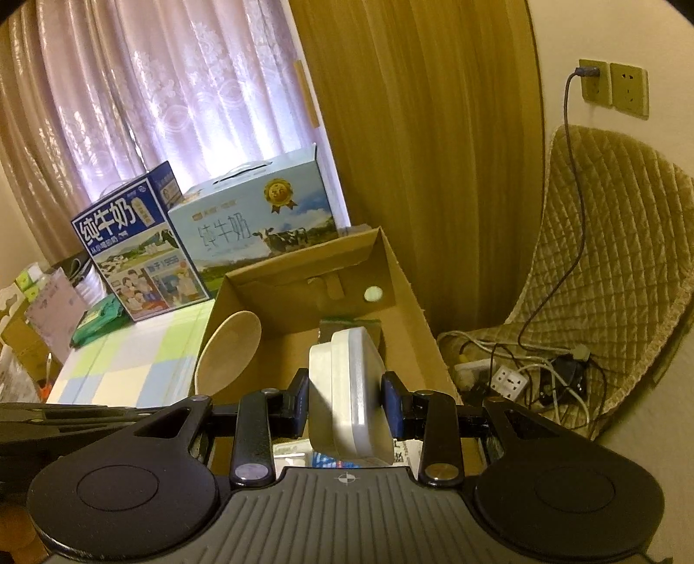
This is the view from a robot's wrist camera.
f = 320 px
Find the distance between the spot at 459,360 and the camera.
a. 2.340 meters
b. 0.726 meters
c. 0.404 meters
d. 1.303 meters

b

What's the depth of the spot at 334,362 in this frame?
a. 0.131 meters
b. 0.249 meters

a

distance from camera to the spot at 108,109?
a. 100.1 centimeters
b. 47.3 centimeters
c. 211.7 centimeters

a

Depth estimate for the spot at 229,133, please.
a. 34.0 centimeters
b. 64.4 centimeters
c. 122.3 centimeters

c

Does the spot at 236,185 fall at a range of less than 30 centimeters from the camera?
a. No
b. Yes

a

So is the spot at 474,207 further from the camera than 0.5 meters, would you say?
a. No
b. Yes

b

